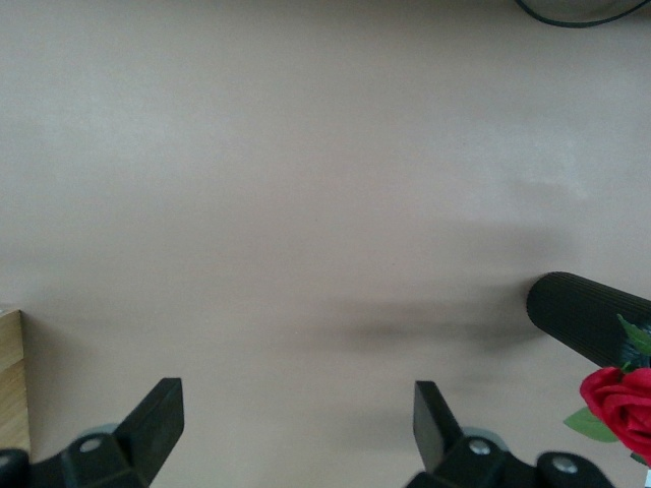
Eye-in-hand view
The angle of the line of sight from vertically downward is 9°.
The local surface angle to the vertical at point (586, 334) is 3°.
